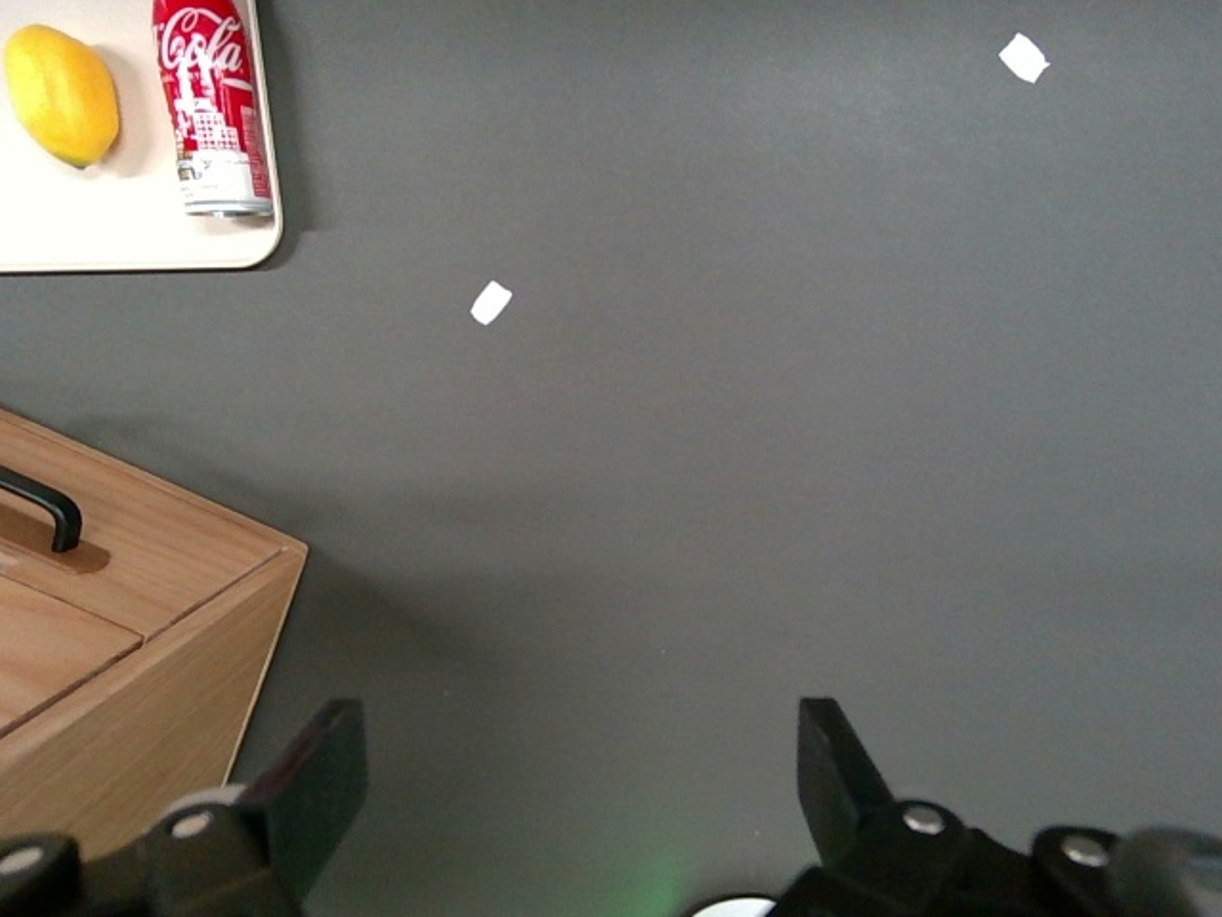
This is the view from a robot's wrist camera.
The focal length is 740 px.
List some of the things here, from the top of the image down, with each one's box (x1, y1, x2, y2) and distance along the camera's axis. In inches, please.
- white tray: [0, 0, 283, 273], 20.3 in
- red soda can: [153, 0, 273, 216], 17.6 in
- yellow lemon: [4, 25, 120, 168], 18.0 in
- wooden drawer box: [0, 411, 306, 856], 15.4 in

